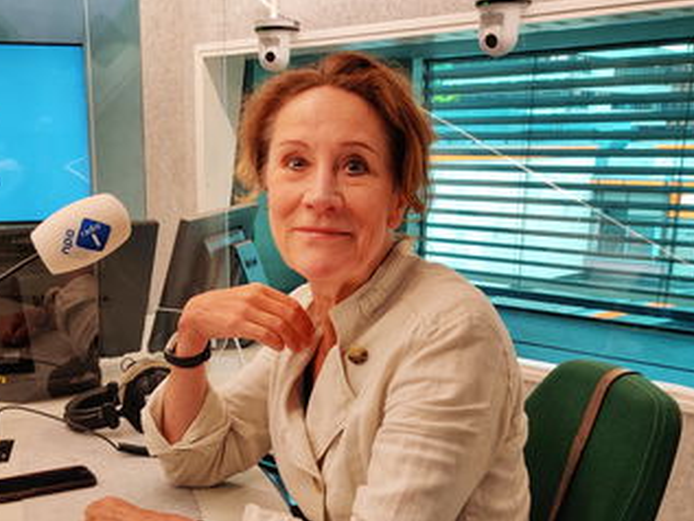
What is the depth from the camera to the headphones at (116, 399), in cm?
165.3
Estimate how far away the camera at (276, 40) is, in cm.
321.8
